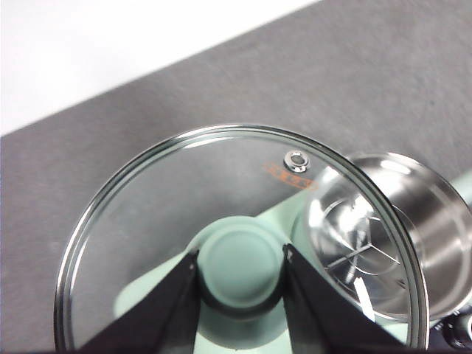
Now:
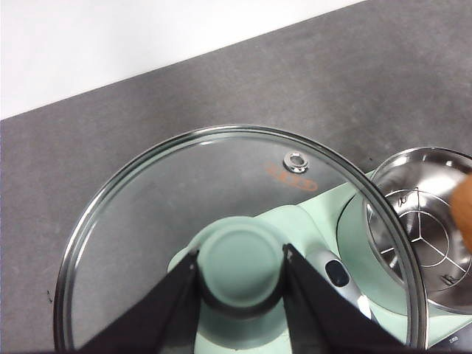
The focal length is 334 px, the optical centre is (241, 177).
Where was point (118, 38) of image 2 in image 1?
[48, 68]
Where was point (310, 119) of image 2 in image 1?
hidden
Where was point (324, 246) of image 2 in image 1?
hidden
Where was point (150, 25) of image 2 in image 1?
[81, 51]
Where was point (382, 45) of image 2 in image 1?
[326, 49]
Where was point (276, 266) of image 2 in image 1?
moved
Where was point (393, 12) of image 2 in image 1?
[335, 15]
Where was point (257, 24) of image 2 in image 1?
[198, 40]
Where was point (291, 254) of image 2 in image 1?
on the gripper
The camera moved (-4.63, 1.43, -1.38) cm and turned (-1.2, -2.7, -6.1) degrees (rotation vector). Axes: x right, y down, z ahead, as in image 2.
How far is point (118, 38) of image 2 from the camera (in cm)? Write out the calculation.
Same point in image 1: (48, 68)
Lens distortion: small
Without the rotation = (48, 68) rotated by (1.2, 2.7, 6.1) degrees = (80, 44)
Shift in x = 80 − 118 = -38 px
Pixels from centre = 80 − 241 = -161 px
Depth = (focal length × move right − pixels from centre × move ahead) / shift = (334 × (-4.63) − (-161) × (-1.38)) / (-38) = (-1546.42 − 222.18) / (-38) = -1768.6 / (-38) = 46.5 cm
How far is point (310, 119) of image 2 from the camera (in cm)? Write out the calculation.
Same point in image 1: hidden, so can't triangulate
Depth ≈ 51.9 cm
